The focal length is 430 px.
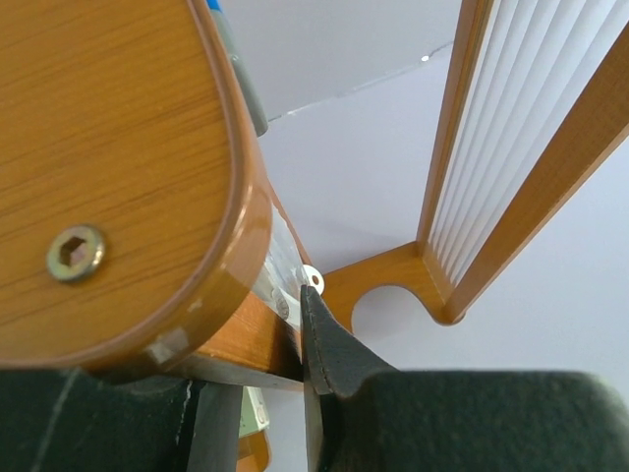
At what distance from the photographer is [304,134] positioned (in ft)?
1.847

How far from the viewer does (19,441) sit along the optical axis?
0.029 m

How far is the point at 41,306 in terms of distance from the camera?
0.179ft

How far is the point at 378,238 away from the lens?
1.817 feet

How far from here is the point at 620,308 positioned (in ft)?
1.758

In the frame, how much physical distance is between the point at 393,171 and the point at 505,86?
332 mm

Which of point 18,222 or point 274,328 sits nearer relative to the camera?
point 18,222

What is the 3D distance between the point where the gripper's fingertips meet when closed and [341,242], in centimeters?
41.0

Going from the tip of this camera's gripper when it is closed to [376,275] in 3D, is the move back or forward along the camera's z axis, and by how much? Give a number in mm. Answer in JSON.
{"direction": "forward", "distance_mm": 383}

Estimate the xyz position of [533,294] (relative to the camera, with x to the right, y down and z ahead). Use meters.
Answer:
(0.272, 0.073, 0.542)

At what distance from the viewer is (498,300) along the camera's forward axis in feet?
1.783

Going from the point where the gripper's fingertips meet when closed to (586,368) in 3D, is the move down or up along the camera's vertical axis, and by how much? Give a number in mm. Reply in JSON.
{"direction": "down", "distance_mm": 143}

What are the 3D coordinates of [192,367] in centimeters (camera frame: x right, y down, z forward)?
(-1.9, 2.0, 6.4)

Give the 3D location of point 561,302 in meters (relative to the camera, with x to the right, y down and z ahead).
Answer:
(0.307, 0.083, 0.540)

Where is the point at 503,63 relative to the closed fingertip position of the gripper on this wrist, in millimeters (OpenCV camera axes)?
(109, -106, 68)

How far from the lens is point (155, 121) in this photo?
0.062 metres

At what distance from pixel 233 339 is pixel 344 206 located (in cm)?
49.1

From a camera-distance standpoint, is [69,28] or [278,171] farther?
[278,171]

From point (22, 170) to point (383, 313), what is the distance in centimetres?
51.9

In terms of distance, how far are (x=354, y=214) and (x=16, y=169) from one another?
19.86 inches

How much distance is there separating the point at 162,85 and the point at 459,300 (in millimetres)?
409

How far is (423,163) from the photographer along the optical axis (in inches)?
21.86

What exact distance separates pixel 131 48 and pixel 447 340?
1.781 ft

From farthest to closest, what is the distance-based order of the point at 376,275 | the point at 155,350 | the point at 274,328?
1. the point at 376,275
2. the point at 274,328
3. the point at 155,350

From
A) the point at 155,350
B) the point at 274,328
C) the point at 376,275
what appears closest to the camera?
the point at 155,350

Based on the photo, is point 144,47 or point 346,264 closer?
point 144,47

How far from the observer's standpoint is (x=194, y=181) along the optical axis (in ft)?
0.193
